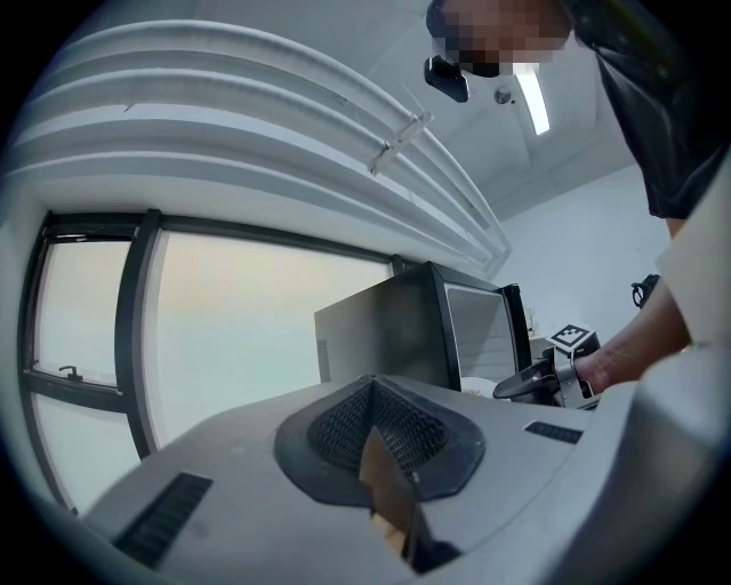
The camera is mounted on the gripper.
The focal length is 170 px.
Q: Let me check the distance from the surface at (286, 362) to the surface at (225, 274). (Unit: centimeters)
A: 54.6
Q: Which lies at the greater depth: the surface at (416, 371) or the surface at (377, 390)?
A: surface at (416, 371)
Q: How distant is the surface at (452, 249) from the surface at (400, 144) (centimeters)?
A: 134.9
Q: How far off is the surface at (225, 274) from whoever took this picture (centimeters)?
A: 72.7
Q: Judge whether the surface at (367, 223) lies more than 70 centimeters away from the camera.
A: yep
Q: camera to the surface at (452, 249) distance pls
(Unit: centimeters)
A: 175.0
Q: The surface at (400, 144) is how far from the camera (centimeters)?
A: 66.9
Q: From this vantage point, how far off is the surface at (286, 362) (centimeters)?
A: 79.9
